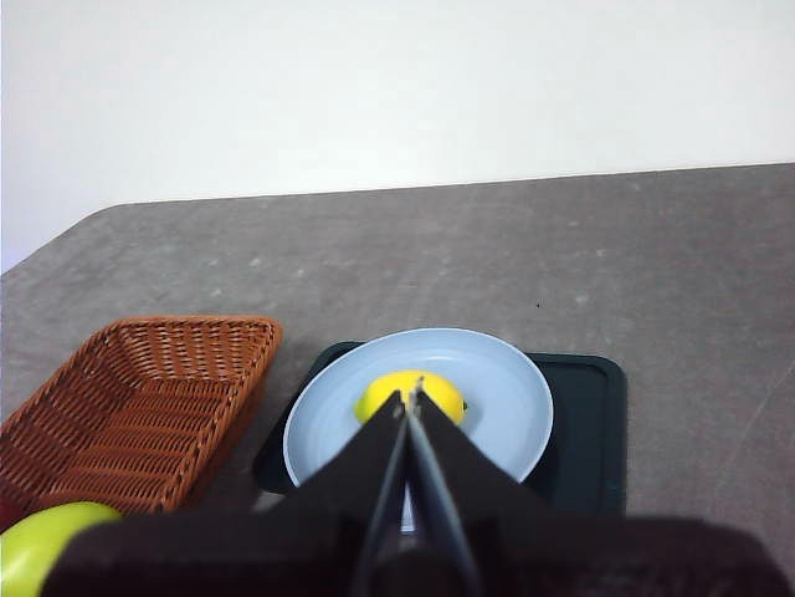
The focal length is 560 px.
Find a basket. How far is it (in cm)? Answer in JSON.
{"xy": [131, 428], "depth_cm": 49.3}
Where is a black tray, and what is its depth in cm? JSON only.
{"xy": [578, 475], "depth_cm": 37.4}
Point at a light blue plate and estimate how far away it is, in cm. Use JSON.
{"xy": [503, 388], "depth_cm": 43.6}
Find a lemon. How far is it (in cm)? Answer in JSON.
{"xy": [437, 384], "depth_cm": 39.5}
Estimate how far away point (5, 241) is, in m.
1.09
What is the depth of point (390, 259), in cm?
66.0
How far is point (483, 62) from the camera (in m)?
0.70
